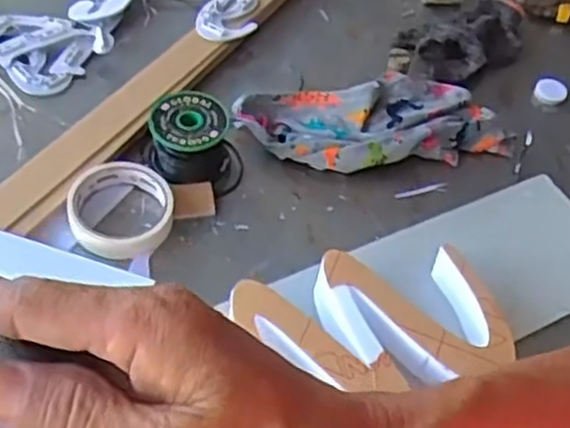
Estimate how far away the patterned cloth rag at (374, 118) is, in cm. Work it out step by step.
Edges: (238, 126), (489, 109)
Physical span: about 25.5 cm
Span in pixels = sqrt((489 - 238)^2 + (126 - 109)^2) = 252 px
Focal length: about 760 px
Distance from the camera = focal length * physical span / span in pixels = 760 * 25.5 / 252 = 76.9 cm
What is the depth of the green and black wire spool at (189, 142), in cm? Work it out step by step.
Edges: (189, 90), (189, 183)
Physical span: about 8.6 cm
Span in pixels = 183 - 90 = 93 px
Distance from the camera = focal length * physical span / span in pixels = 760 * 8.6 / 93 = 70.3 cm
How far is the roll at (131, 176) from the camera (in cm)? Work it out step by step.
Edges: (66, 209), (173, 209)
Physical span: about 9.5 cm
Span in pixels = 173 - 66 = 107 px
Distance from the camera = focal length * physical span / span in pixels = 760 * 9.5 / 107 = 67.5 cm
